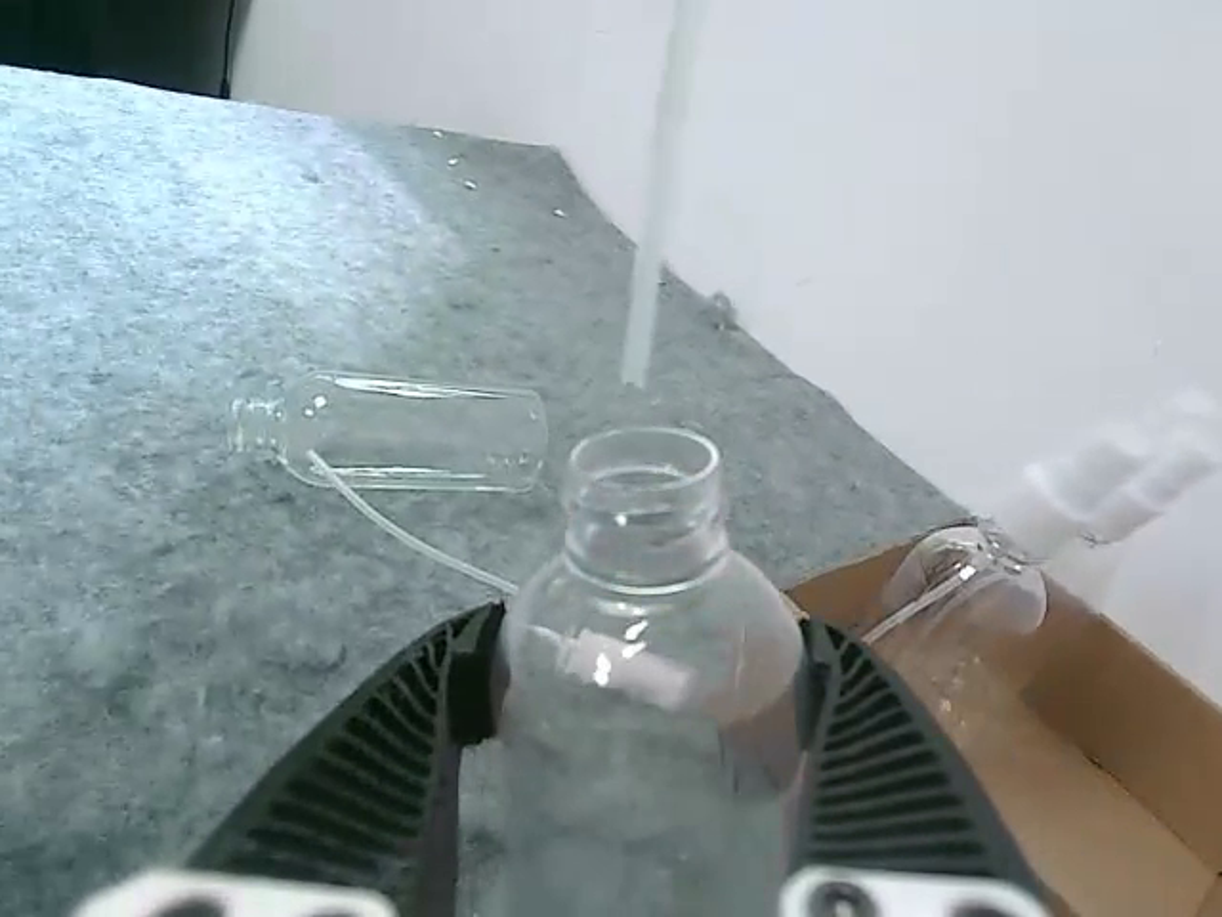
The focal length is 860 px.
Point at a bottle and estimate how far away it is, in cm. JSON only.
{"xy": [652, 725], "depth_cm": 11.1}
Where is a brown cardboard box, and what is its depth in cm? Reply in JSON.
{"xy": [1100, 778], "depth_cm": 35.0}
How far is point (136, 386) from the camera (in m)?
0.33
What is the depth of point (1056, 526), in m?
0.24
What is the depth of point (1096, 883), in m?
0.30
